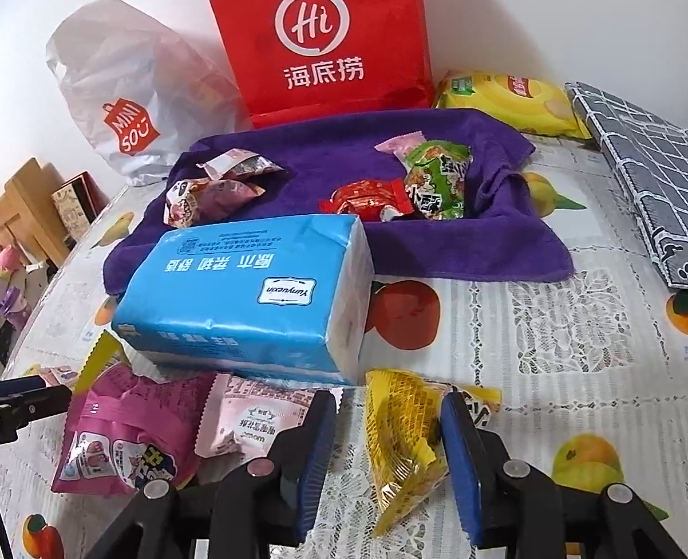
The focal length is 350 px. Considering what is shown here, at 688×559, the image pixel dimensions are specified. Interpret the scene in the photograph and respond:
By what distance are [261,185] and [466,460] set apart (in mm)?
325

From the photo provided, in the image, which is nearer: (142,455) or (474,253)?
(142,455)

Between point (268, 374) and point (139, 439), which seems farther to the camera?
point (268, 374)

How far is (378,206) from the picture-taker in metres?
0.247

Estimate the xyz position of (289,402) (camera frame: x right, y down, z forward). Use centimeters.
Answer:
(-2.8, 6.1, 16.9)

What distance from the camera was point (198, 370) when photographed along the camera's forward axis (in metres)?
0.213

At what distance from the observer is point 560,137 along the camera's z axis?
33.2cm

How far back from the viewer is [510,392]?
16.4 centimetres

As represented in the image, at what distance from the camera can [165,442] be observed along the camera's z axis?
5.81 inches

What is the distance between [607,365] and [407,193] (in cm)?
18.2

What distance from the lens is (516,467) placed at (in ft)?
0.221

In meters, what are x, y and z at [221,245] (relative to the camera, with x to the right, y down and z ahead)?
(-0.074, -0.021, 0.203)

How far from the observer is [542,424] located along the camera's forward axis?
0.147 m

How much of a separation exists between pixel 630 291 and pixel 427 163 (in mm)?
169

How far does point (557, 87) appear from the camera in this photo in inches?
14.05

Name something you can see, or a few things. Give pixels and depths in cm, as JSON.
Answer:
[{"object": "desk", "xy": [639, 381], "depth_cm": 14.1}, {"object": "yellow packet", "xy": [402, 439], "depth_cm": 11.8}, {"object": "red packet", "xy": [367, 198], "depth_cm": 25.0}, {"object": "magenta packet", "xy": [124, 439], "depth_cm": 13.6}, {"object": "purple towel", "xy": [324, 164], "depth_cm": 36.4}, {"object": "blue tissue pack", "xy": [250, 295], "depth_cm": 17.1}]

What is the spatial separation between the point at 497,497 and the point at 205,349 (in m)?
0.164

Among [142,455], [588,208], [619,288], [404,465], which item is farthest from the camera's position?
[588,208]
